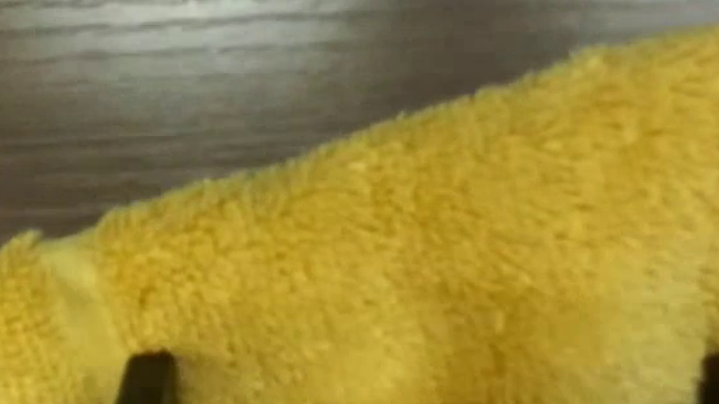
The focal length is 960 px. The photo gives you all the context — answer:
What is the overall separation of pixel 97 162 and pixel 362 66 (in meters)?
0.050

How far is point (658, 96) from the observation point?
155mm

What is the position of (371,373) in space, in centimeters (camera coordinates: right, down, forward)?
(0.2, 2.8, 15.5)

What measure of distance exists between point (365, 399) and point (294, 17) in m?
0.066

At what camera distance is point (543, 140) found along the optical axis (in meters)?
0.155

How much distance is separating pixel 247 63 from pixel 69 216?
0.042m

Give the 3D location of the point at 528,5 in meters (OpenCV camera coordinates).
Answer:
(0.028, -0.033, 0.167)

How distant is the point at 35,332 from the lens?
154 millimetres

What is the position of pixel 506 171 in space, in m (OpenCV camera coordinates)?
(0.023, -0.005, 0.155)

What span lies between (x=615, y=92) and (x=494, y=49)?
0.022 metres

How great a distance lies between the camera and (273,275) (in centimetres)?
15.4

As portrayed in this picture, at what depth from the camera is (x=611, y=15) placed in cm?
16.7

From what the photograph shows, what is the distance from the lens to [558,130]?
0.155 m

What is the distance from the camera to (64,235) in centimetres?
16.1

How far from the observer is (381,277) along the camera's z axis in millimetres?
155

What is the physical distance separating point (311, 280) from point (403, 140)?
0.089ft

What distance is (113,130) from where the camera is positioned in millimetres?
169
